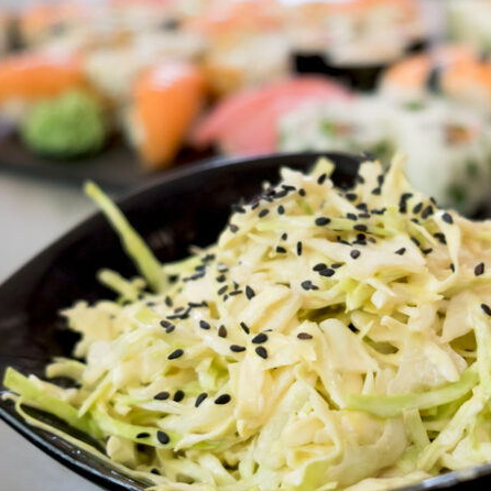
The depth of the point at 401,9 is 62 cm.
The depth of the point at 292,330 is 30 cm.
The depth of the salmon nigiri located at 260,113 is 51 cm.
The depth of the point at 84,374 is 31 cm.
